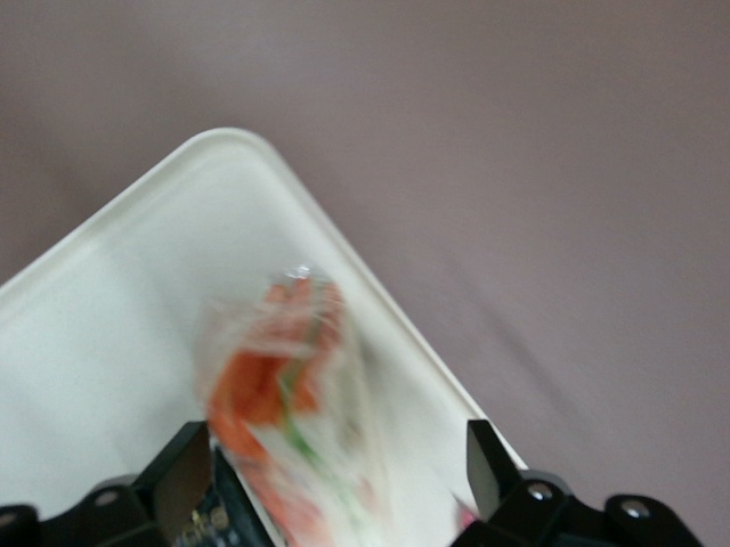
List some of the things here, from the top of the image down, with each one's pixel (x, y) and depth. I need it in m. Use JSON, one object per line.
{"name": "white plastic tray", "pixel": [98, 334], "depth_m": 0.249}
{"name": "clear plastic food bag", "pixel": [283, 390], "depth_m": 0.184}

